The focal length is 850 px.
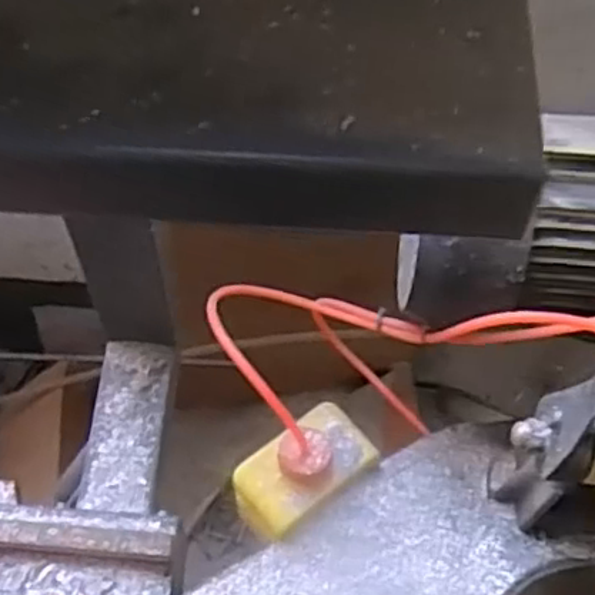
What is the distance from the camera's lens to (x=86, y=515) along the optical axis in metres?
0.63

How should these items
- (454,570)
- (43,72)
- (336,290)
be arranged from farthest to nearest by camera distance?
1. (336,290)
2. (454,570)
3. (43,72)

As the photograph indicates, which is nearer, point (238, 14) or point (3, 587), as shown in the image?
point (238, 14)

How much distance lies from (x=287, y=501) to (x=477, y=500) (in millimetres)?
139

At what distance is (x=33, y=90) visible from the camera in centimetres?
18.9

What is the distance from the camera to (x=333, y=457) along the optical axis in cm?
62.5

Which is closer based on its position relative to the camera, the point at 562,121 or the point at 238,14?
the point at 238,14

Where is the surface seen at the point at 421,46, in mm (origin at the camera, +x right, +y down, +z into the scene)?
(28, -57, 198)

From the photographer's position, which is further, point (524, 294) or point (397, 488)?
point (397, 488)

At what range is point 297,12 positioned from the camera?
20.2 centimetres

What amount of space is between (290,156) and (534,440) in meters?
0.37

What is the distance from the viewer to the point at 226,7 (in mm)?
203

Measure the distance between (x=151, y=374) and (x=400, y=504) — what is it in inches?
9.20

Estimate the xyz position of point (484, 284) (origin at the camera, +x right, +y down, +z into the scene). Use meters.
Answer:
(0.115, -0.008, 0.530)

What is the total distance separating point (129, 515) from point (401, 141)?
0.52m

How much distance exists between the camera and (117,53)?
0.20 meters

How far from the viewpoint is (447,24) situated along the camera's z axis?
201 mm

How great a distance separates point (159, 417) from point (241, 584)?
0.534ft

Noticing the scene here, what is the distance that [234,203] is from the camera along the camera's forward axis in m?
0.20

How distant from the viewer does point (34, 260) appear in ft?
3.86

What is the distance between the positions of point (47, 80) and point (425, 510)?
0.50 metres

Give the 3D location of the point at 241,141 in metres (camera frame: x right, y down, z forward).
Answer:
(-0.012, -0.034, 0.186)

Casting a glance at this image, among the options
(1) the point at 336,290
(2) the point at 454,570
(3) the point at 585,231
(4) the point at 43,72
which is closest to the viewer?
(4) the point at 43,72
